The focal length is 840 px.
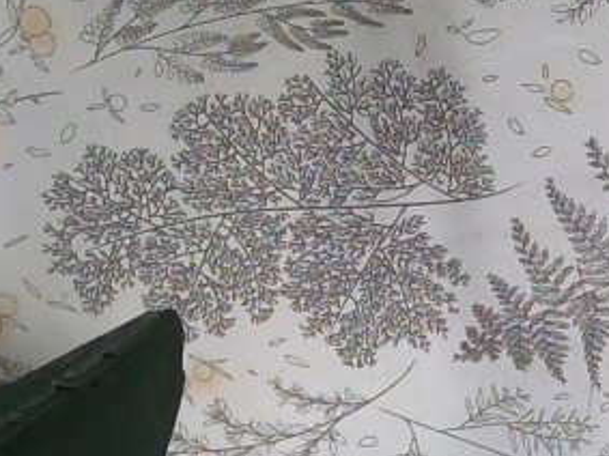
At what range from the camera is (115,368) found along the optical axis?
124 millimetres

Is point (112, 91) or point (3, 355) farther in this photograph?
point (3, 355)

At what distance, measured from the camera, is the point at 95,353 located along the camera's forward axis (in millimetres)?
125

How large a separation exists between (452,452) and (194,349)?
3.90 inches

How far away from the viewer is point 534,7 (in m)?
0.269

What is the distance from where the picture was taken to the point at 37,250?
0.998 feet

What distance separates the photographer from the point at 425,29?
0.275 metres

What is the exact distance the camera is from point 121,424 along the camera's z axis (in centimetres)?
12.6

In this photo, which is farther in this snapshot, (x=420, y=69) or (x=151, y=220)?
(x=151, y=220)

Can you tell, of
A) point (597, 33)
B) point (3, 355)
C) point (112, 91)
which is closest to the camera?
point (597, 33)

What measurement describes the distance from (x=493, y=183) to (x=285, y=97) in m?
0.076

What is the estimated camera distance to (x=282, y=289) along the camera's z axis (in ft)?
0.971

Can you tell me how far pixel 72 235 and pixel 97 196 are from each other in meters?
0.017

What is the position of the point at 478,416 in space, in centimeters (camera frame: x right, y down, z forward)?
(6.3, 6.8, 29.6)

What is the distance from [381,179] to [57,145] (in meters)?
0.110

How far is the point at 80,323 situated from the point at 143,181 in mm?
55

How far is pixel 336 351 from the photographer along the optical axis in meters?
0.298

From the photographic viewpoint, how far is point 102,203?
0.298 meters

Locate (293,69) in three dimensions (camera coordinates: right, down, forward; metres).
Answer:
(-0.003, -0.053, 0.282)

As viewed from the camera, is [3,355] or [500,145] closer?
[500,145]

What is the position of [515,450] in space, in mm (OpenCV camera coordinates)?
(76, 81, 296)

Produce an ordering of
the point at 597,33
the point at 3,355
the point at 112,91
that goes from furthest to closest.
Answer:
the point at 3,355
the point at 112,91
the point at 597,33

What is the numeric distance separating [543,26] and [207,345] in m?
0.159
